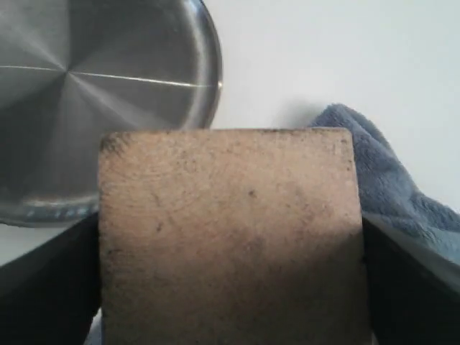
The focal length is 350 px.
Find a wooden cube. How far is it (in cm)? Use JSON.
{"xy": [230, 237], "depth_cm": 10.5}
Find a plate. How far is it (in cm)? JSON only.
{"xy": [93, 108], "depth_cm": 29.0}
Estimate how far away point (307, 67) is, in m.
0.32
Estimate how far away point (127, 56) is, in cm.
30.2
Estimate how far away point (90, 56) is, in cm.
29.9
